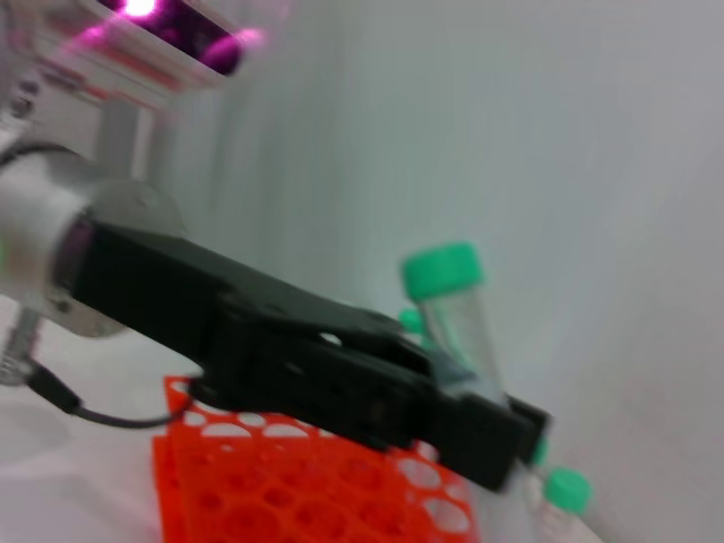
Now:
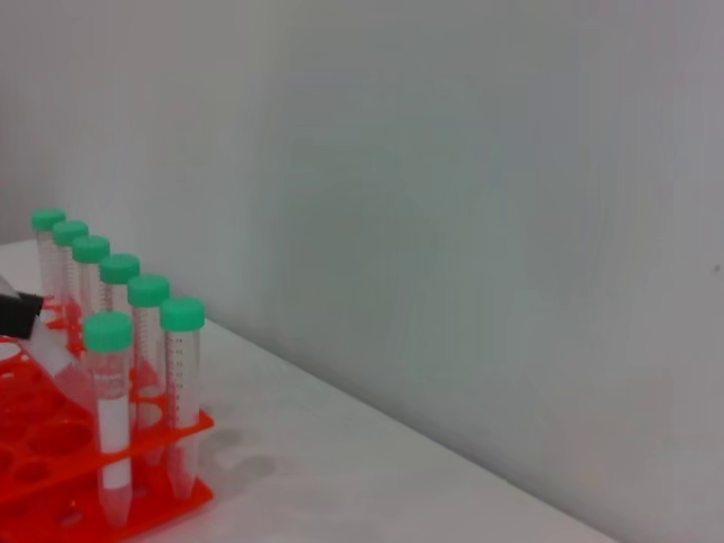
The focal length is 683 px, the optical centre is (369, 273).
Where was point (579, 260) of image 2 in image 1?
out of view
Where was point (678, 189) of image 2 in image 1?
out of view
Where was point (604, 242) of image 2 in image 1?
out of view
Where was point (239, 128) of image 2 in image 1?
[588, 265]
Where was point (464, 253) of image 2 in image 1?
out of view
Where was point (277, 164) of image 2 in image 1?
[624, 314]
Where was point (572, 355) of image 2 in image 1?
out of view
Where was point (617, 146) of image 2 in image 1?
out of view
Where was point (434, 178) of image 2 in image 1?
out of view
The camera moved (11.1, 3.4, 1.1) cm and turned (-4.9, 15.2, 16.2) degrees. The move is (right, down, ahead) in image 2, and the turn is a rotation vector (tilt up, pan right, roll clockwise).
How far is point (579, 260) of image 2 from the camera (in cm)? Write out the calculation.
Same point in image 1: out of view, so can't triangulate
Depth by eye ≈ 37.4 cm
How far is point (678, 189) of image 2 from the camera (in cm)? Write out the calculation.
Same point in image 1: out of view, so can't triangulate
Depth by eye ≈ 33.4 cm
